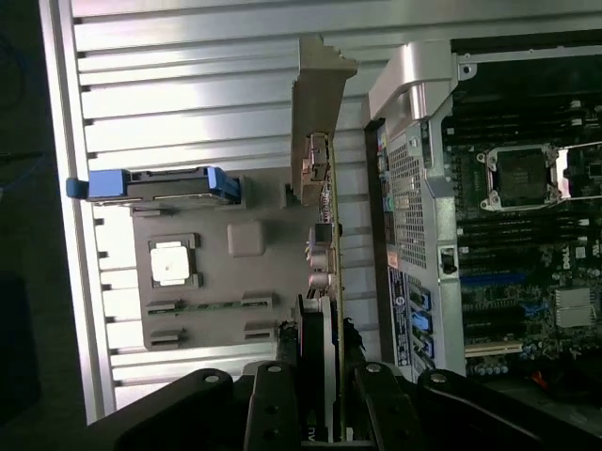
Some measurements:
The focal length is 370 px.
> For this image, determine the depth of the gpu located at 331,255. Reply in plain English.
The depth is 14.4 cm.
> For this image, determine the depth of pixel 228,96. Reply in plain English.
The depth is 44.4 cm.
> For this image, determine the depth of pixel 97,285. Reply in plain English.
The depth is 44.8 cm.
